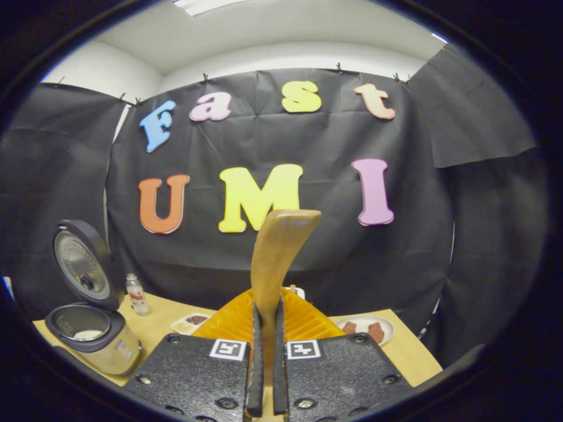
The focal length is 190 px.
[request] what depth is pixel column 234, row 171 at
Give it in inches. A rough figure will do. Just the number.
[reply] 30
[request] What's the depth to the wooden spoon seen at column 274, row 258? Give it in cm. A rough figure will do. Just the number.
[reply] 9
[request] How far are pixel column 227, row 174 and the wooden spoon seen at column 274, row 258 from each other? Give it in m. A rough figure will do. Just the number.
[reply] 0.72
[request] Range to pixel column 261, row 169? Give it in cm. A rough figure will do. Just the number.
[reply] 75
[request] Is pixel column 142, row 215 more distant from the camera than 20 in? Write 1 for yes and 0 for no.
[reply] 1
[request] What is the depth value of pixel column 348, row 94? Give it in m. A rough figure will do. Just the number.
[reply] 0.73
